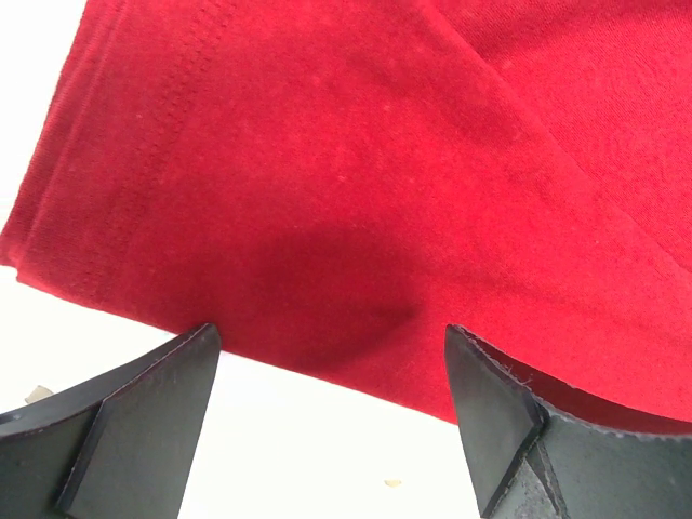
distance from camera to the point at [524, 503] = 8.2 centimeters
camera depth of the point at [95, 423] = 7.6 centimeters
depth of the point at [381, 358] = 17.1 centimeters
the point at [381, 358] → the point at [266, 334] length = 4.8 centimeters
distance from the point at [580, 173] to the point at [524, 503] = 13.2 centimeters
